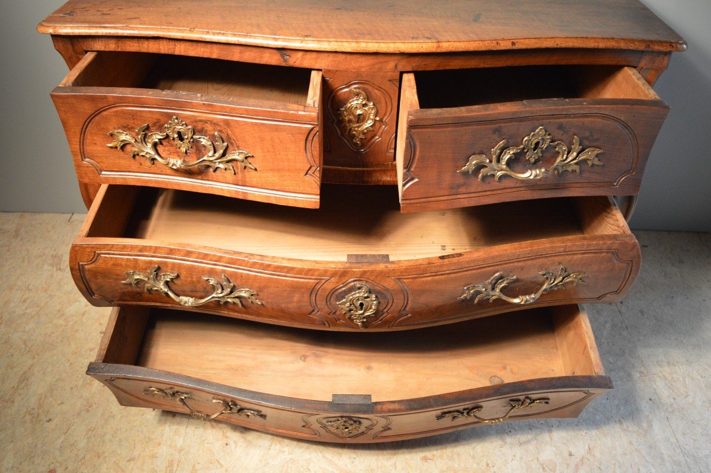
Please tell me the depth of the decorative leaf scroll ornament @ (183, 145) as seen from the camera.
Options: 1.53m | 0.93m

1.53m

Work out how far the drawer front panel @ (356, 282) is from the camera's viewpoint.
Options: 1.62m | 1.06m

1.62m

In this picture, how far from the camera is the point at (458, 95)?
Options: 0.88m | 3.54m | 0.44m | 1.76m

1.76m

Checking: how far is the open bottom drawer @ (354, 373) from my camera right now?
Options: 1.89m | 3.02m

1.89m

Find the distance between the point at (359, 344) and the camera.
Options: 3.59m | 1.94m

1.94m

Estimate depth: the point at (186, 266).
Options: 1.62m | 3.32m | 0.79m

1.62m

